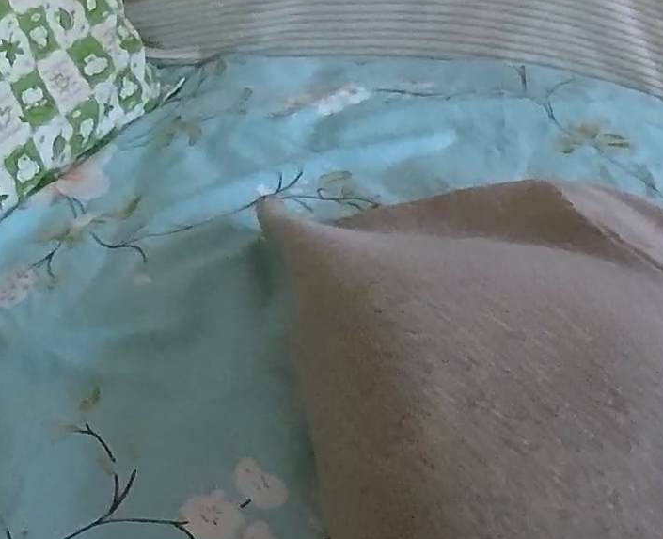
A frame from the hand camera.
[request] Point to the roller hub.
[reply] I can't find the roller hub in this picture.
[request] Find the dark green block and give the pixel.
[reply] No dark green block in view, so I can't say.
